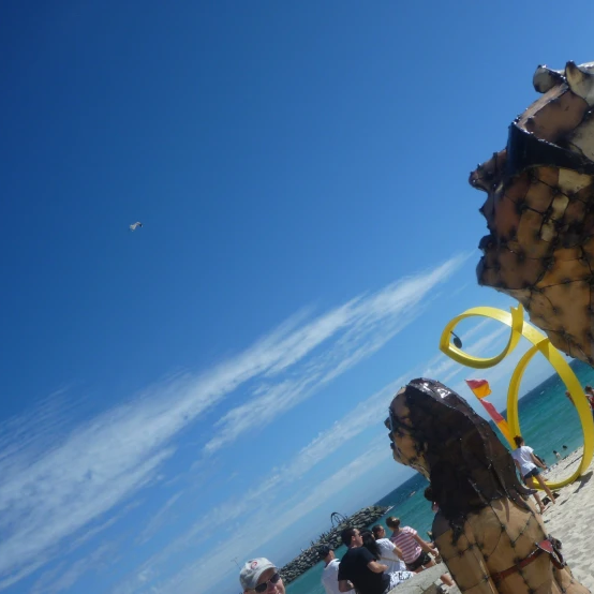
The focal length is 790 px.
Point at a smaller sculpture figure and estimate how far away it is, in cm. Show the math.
Pixel: (476, 496)
Edges: (407, 385), (536, 593)
Apparent size = √((536 - 407)² + (593 - 385)²) = 245 px
Actual size ≈ 75.0 cm
Distance = focal length · actual size / apparent size = 790 · 75.0 / 245 = 241.8 cm
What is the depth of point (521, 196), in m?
1.364
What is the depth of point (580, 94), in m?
1.321
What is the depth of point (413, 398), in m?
2.656
